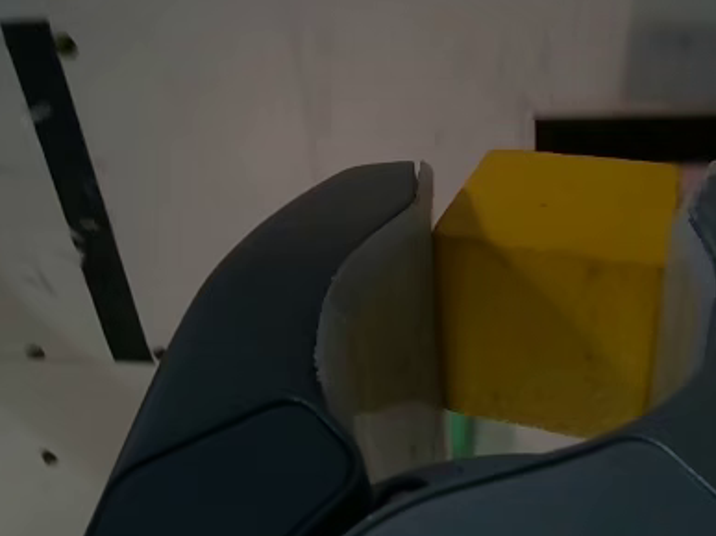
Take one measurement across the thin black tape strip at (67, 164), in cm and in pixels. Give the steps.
Real span ≈ 14.8 cm
Edge pixels: (23, 20), (127, 359)
Span in pixels = √((127 − 23)² + (359 − 20)²) = 355 px
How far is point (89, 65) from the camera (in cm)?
26.2
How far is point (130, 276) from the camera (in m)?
0.30
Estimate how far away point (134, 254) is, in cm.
29.7
